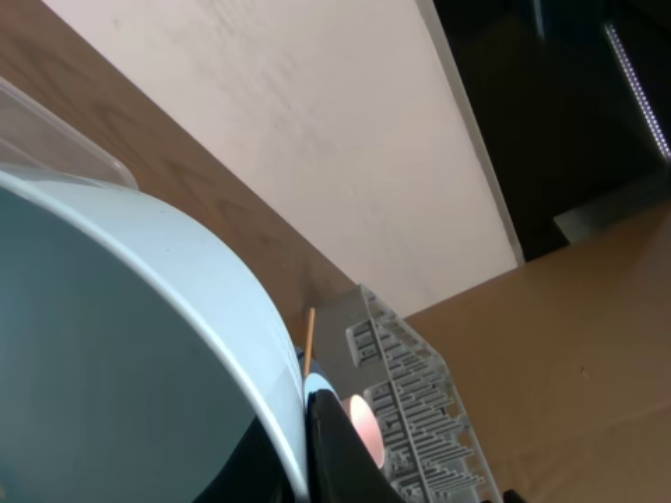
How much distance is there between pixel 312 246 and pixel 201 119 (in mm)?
376

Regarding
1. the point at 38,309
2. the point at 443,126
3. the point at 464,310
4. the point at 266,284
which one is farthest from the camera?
the point at 464,310

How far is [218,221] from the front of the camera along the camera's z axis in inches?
23.78

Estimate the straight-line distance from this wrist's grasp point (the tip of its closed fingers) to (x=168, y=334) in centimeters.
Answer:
3.5

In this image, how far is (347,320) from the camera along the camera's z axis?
69.6 cm

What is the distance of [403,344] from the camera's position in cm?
82.8

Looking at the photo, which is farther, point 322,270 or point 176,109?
point 322,270

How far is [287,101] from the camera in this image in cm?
62.4

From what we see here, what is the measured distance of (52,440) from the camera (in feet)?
0.34

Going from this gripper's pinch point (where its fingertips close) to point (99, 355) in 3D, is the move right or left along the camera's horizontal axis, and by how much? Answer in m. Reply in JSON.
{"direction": "left", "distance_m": 0.047}

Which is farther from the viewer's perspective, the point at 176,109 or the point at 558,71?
the point at 558,71

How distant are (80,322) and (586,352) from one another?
1099 millimetres

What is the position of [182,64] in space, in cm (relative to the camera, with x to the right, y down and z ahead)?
(-18.7, -22.7, 53.7)

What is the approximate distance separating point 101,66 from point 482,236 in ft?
2.72

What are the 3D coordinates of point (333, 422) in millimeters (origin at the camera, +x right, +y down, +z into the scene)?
(-1, 29, 77)

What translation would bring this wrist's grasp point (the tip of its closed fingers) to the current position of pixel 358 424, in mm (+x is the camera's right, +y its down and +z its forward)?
(32, 148, 385)

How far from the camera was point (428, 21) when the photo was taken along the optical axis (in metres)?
0.60

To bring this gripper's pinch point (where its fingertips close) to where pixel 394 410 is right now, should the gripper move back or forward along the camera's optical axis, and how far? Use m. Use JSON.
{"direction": "forward", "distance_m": 0.510}

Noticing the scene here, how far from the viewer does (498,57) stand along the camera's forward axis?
698 mm

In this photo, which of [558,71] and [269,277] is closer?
[269,277]

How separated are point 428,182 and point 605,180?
0.45 m

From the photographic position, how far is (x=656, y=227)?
1.06m

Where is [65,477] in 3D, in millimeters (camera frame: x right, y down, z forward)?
(-67, 56, 106)

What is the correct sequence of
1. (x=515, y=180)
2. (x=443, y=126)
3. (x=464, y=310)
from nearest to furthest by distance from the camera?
(x=443, y=126), (x=515, y=180), (x=464, y=310)

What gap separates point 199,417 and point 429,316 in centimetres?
116.1

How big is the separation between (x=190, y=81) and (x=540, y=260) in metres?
0.94

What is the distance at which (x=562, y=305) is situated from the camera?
1.08m
